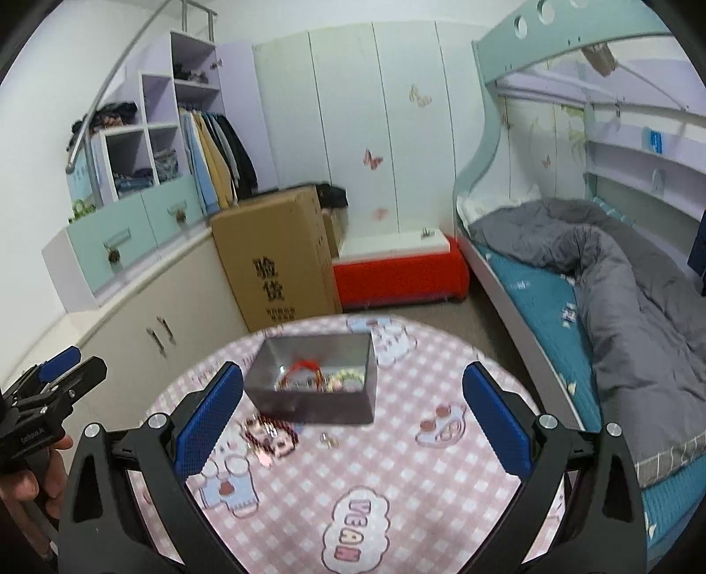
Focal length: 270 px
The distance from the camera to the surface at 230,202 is one hundred twenty-eight centimetres.
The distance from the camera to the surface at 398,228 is one hundred seventy-seven centimetres.
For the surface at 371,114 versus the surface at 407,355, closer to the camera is the surface at 407,355.
